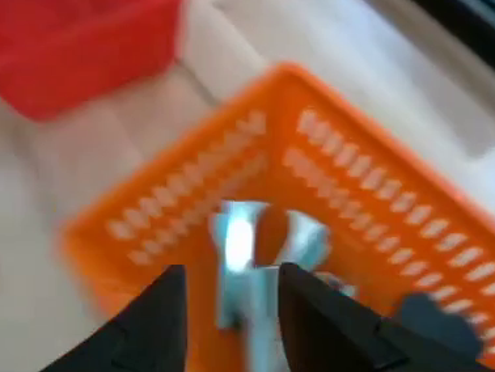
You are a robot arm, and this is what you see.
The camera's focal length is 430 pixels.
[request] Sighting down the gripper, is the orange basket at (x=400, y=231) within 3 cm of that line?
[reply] No
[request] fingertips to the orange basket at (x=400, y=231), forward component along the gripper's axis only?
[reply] 62 mm
